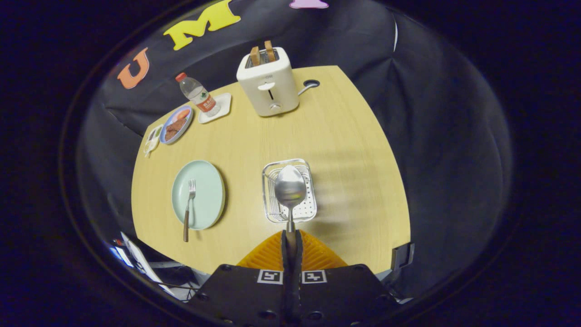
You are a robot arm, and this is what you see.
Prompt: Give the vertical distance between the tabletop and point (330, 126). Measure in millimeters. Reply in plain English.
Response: It's 0 mm up.

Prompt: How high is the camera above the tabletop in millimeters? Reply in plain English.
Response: The camera is at 302 mm.

